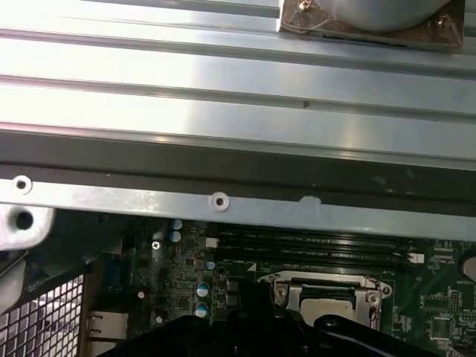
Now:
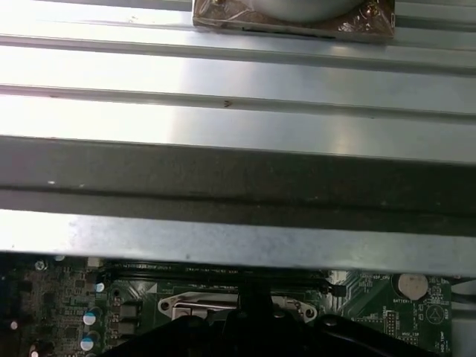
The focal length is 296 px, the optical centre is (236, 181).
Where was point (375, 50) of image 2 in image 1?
[442, 57]
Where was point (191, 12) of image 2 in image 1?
[278, 19]
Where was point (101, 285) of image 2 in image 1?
[211, 263]
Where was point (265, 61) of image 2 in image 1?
[342, 66]
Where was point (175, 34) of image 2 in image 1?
[262, 39]
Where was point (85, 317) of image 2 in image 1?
[199, 289]
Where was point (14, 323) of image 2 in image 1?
[141, 293]
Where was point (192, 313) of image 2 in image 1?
[288, 289]
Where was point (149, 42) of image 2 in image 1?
[238, 46]
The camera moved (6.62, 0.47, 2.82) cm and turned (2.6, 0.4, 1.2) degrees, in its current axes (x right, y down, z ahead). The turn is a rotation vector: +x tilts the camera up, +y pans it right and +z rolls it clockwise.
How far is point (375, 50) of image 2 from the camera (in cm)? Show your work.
Same point in image 1: (442, 57)
Lens distortion: small
Without the rotation = (442, 57) rotated by (-2.6, -0.4, -1.2) degrees = (433, 69)
Parallax in x = 433 - 375 = 58 px
Pixels from centre = 433 - 236 = 197 px
Depth = (focal length × move right - pixels from centre × move ahead) / parallax = (296 × 6.62 - 197 × 2.82) / 58 = (1959.52 - 555.54) / 58 = 1403.98 / 58 = 24.2 cm
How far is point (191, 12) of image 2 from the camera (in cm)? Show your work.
Same point in image 1: (278, 19)
Lens distortion: small
Without the rotation = (278, 19) rotated by (-2.6, -0.4, -1.2) degrees = (272, 35)
Parallax in x = 272 - 191 = 81 px
Pixels from centre = 272 - 236 = 36 px
Depth = (focal length × move right - pixels from centre × move ahead) / parallax = (296 × 6.62 - 36 × 2.82) / 81 = (1959.52 - 101.52) / 81 = 1858 / 81 = 22.9 cm
